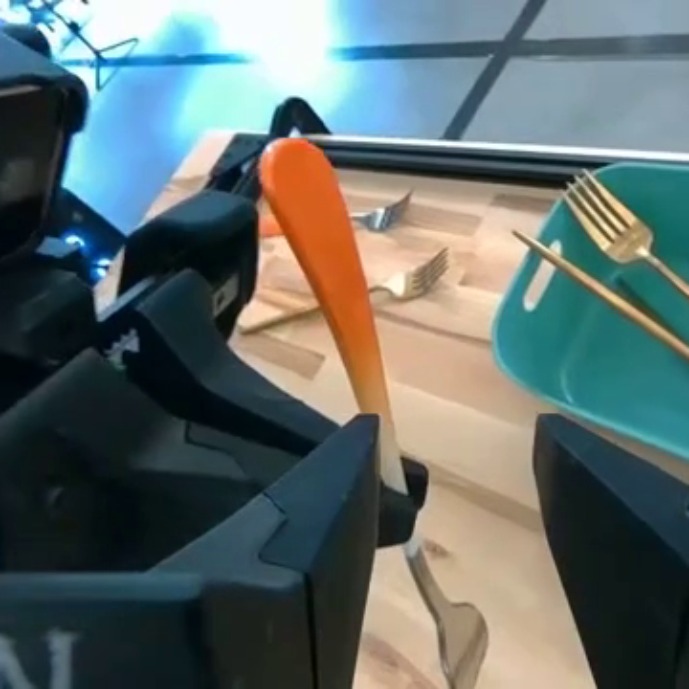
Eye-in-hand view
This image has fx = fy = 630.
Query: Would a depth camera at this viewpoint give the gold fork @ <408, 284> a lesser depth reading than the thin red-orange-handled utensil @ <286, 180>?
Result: No.
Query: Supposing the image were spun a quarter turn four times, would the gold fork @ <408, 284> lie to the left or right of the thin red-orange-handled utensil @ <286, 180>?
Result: Right.
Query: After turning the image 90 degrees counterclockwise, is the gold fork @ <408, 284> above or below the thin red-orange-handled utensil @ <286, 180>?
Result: Above.
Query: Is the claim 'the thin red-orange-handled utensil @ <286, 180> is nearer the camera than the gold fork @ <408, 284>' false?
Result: No.
